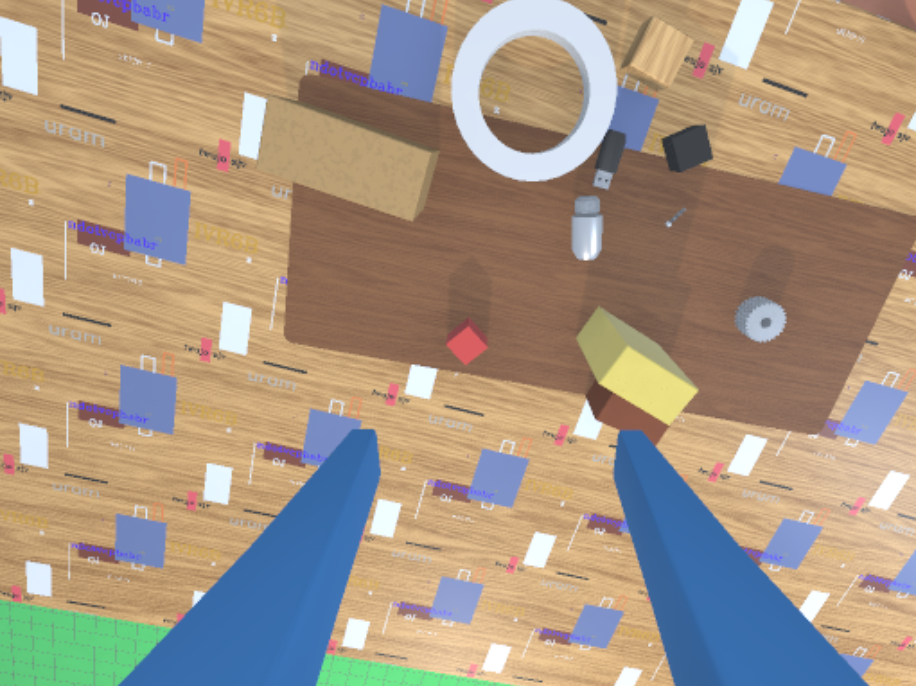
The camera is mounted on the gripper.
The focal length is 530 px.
Nearest to the fingers out of the box at (x=345, y=157) and the USB stick at (x=609, y=158)?
=> box
Is the plug at (x=586, y=228) less than 9 in away from the gripper tips or not?
=> no
Should the end effector go left or right so it's aligned with the cube at (x=687, y=148)?
=> right
